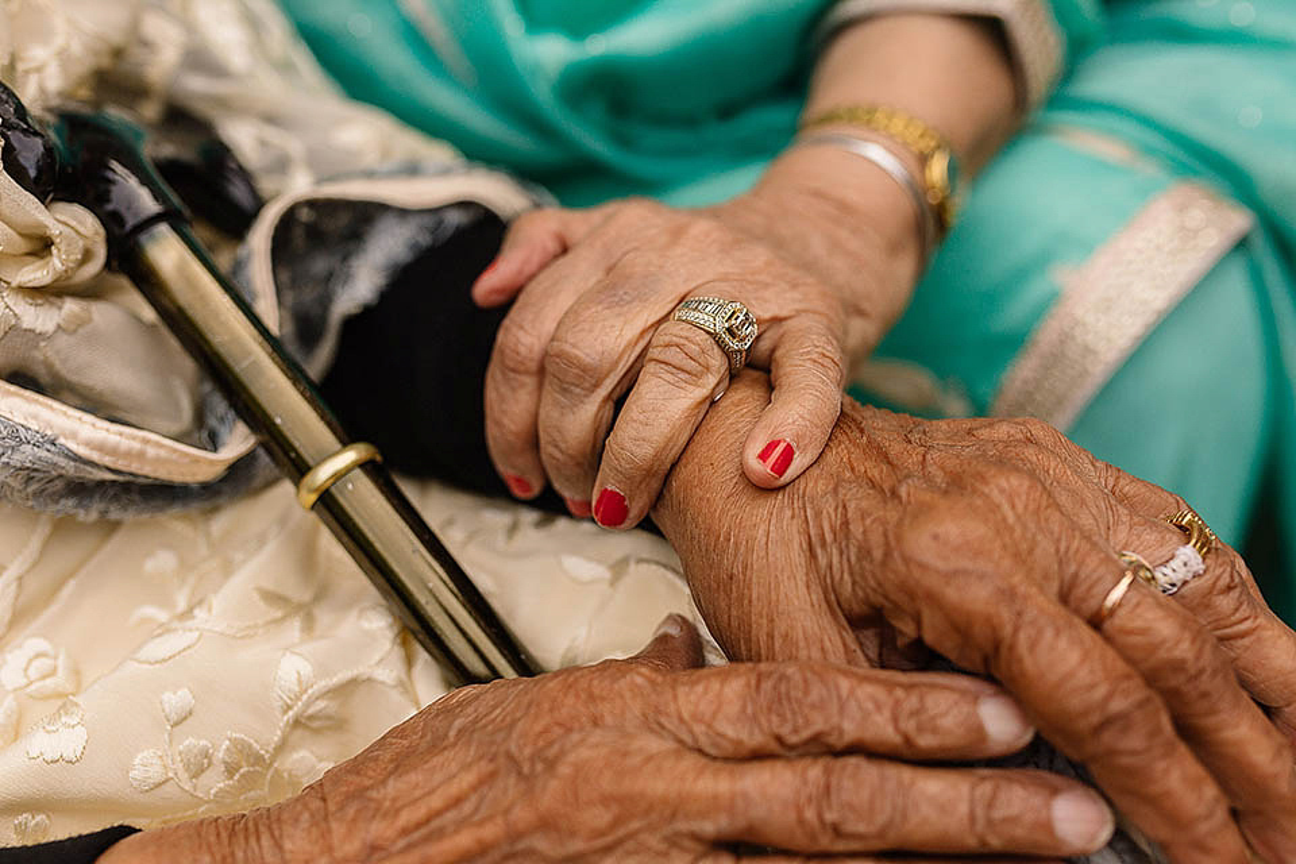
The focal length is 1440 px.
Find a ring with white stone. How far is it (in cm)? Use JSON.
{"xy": [721, 326], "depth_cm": 38.0}
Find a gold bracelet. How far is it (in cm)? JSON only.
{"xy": [913, 141], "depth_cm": 49.4}
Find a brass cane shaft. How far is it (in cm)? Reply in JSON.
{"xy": [311, 446], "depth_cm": 38.2}
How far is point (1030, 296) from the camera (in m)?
0.508
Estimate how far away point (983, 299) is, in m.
0.522
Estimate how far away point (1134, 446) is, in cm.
51.2
